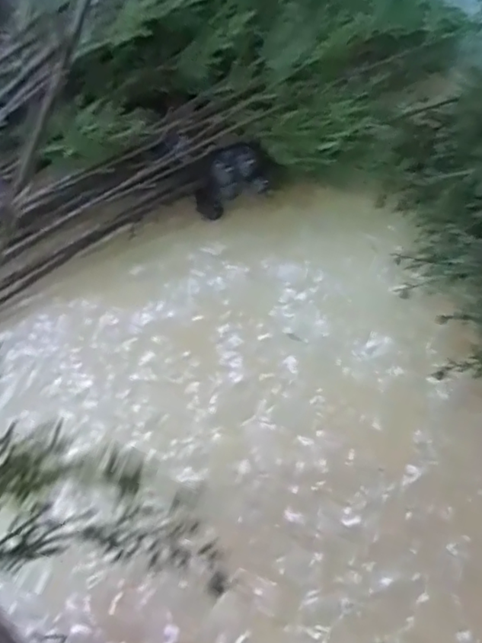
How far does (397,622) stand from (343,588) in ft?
0.11

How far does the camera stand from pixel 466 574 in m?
0.34

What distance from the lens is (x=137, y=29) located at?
0.51 metres

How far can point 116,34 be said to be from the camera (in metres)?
0.51

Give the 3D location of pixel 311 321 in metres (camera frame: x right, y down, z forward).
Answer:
(0.056, 0.000, 0.457)

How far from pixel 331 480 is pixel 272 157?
276mm

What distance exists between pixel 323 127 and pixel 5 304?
0.30m

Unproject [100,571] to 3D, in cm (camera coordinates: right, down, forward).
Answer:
(-8.6, 15.3, 34.7)

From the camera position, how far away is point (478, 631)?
325 mm

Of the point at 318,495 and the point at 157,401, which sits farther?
the point at 157,401

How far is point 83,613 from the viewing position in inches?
13.06

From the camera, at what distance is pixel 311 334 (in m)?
0.45

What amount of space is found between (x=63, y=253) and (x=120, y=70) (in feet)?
0.66

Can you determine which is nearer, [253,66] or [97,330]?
[97,330]

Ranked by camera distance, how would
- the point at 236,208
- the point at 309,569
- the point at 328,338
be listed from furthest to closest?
the point at 236,208
the point at 328,338
the point at 309,569

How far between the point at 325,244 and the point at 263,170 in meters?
0.09

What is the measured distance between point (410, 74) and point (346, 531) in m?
0.47

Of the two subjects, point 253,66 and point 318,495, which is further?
point 253,66

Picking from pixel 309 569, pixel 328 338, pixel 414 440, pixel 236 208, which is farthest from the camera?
pixel 236 208

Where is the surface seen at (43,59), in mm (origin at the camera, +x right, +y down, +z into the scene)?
(-180, -239, 532)

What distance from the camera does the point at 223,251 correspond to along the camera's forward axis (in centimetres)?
50.2

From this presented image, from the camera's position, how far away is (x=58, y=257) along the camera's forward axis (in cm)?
48.4

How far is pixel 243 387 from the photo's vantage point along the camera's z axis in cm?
42.0
